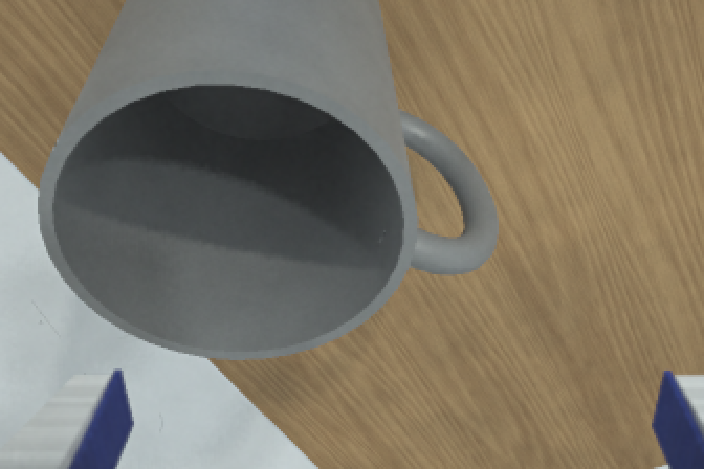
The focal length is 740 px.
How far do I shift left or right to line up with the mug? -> 4.7 cm left to line up with the mug.
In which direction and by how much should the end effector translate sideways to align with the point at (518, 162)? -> It's 5.0 cm right.
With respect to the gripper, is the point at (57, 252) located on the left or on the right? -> Pretty sure it's left.
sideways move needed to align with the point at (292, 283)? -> Roughly 2.5 cm left for the point at (292, 283).
